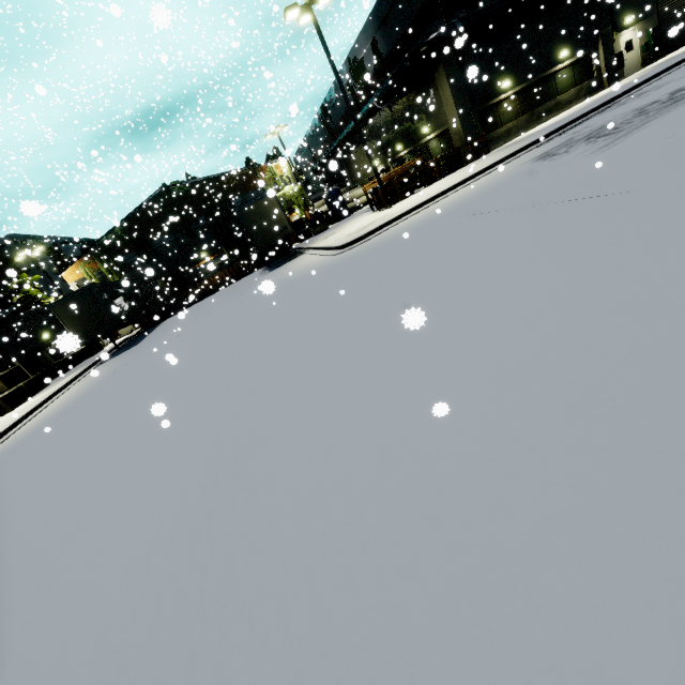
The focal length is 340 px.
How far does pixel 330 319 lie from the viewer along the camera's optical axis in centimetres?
713

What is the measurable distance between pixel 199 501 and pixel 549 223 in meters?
6.88

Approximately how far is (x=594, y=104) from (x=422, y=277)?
60.6 ft

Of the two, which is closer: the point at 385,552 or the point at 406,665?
the point at 406,665

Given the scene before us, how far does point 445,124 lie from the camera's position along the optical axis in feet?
72.5

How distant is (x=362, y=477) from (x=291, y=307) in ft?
24.9

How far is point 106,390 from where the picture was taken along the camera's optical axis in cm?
1226

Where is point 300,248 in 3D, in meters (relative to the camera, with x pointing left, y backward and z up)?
(3.19, -25.86, 7.07)

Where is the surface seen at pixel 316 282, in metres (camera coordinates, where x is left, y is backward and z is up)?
(0.89, -11.63, 2.05)

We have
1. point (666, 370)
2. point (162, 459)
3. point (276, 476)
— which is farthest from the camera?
point (162, 459)

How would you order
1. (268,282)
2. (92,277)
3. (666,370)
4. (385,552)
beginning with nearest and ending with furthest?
(385,552), (666,370), (268,282), (92,277)

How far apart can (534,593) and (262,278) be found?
20.6 m

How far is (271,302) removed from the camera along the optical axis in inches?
482

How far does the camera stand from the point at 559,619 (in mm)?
1541

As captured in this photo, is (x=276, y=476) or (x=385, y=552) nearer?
(x=385, y=552)

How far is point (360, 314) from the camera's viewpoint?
6.52m

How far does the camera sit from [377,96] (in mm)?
24688

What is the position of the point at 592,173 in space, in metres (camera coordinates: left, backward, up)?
(-5.51, -7.55, 3.71)

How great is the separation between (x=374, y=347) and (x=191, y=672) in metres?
3.72

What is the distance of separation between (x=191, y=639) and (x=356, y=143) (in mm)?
39581

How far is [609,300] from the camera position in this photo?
11.1ft

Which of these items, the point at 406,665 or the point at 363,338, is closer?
the point at 406,665

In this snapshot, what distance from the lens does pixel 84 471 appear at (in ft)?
19.9
